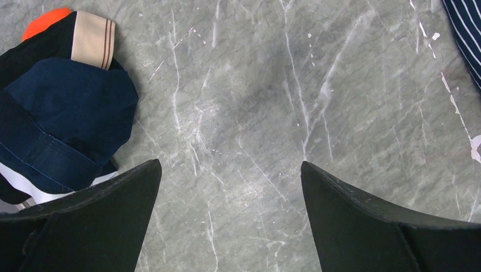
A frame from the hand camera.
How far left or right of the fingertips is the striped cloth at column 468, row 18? Right: 22.8cm
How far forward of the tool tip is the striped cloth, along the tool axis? 16.2cm
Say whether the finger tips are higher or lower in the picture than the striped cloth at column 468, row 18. Lower
